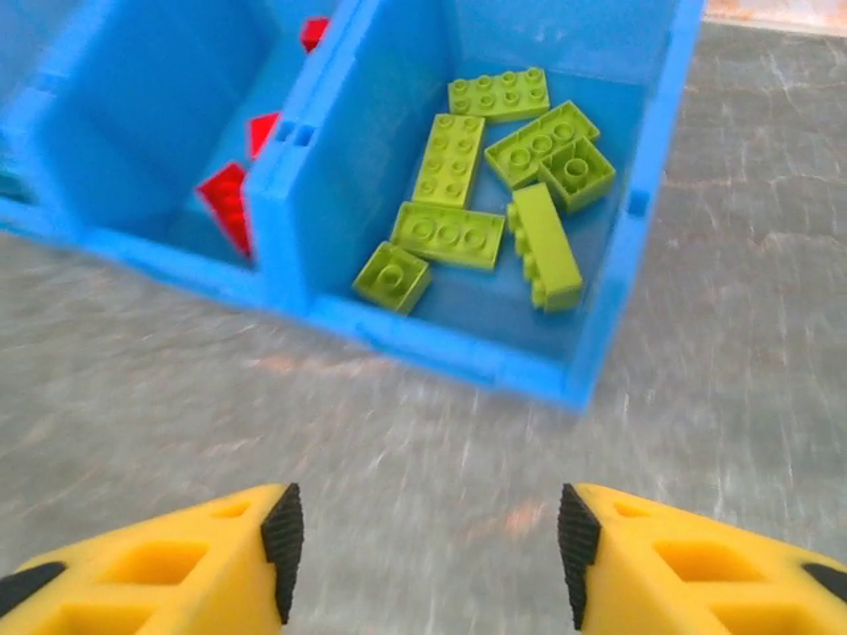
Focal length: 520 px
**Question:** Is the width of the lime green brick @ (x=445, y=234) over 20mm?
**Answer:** yes

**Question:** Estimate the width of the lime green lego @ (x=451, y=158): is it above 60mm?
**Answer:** no

